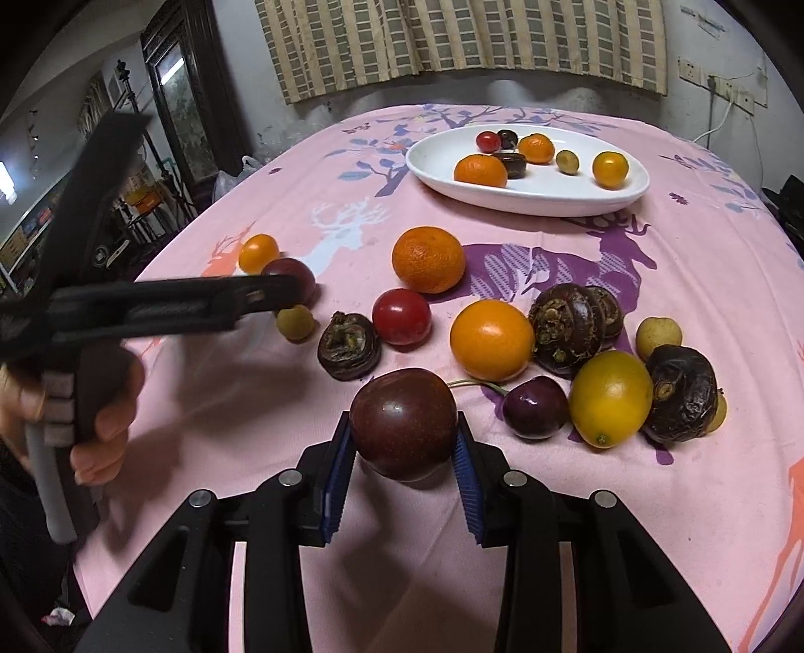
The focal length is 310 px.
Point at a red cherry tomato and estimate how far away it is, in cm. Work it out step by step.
Pixel: (400, 316)
Edge pixels: (372, 316), (431, 316)
Span in the image = 431 − 372 = 59 px
True span ≈ 3.1 cm
Depth = focal length × true span ÷ span in the image = 310 × 3.1 ÷ 59 = 16.3 cm
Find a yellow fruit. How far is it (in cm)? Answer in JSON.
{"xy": [612, 389], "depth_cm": 9.6}
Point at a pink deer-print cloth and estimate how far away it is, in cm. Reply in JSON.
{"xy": [232, 407], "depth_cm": 16.3}
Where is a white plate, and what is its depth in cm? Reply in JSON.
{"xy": [439, 152], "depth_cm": 31.8}
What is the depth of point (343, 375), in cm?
15.7
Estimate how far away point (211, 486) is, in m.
0.131
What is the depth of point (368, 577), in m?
0.096
